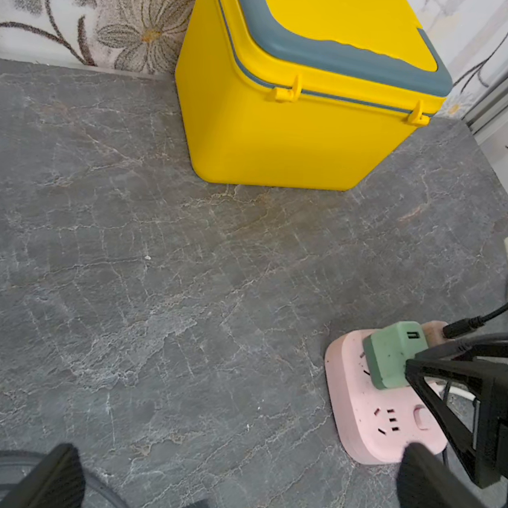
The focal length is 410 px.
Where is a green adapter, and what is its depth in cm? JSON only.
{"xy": [397, 341], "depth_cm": 31.5}
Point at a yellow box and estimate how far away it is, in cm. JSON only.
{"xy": [312, 72], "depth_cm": 29.9}
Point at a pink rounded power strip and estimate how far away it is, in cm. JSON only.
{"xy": [380, 419], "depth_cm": 32.2}
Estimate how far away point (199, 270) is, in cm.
34.9
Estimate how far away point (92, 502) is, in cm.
24.5
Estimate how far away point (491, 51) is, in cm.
64.0
